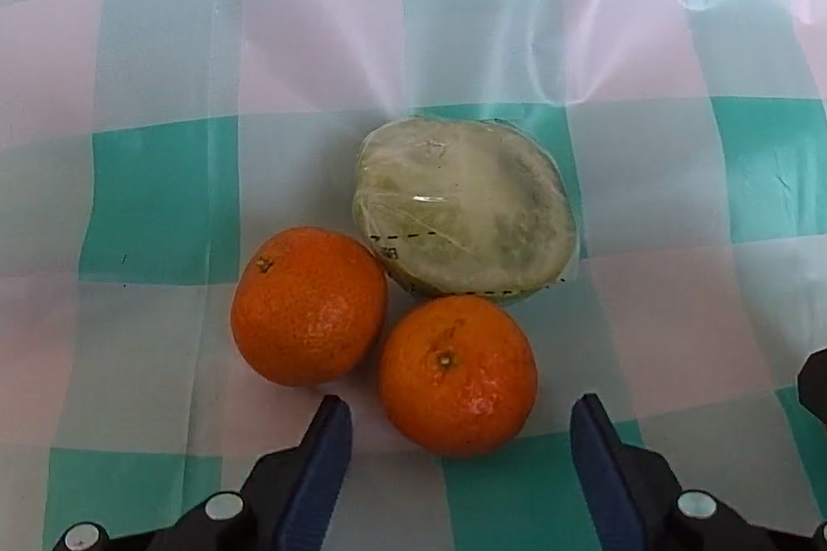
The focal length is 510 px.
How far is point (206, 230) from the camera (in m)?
0.152
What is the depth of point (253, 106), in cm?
15.3
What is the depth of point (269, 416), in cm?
12.6
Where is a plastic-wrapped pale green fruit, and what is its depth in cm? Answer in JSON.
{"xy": [463, 206], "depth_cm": 13.2}
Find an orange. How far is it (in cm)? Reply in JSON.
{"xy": [310, 296], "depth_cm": 11.5}
